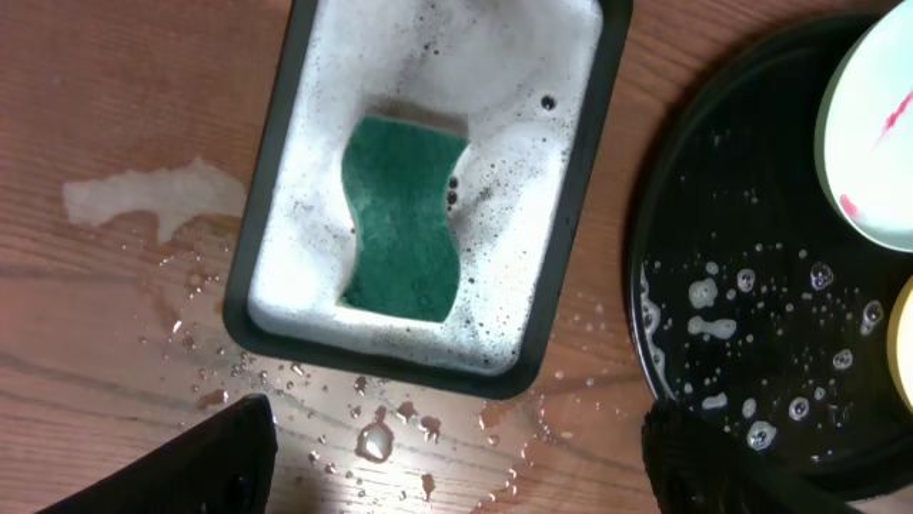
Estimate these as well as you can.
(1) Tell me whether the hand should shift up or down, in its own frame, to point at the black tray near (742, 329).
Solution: To aim directly at the black tray near (742, 329), the end effector must shift, in its own frame, down.
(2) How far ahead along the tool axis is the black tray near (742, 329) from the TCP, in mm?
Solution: Approximately 212 mm.
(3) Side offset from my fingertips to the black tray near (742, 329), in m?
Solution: Should be 0.209 m right.
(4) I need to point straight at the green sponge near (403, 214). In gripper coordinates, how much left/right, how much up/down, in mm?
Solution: It's 33 mm left and 24 mm down in the gripper's frame.
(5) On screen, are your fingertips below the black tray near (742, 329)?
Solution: Yes.
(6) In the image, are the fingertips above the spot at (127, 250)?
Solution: No.
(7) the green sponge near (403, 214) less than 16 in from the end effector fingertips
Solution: Yes
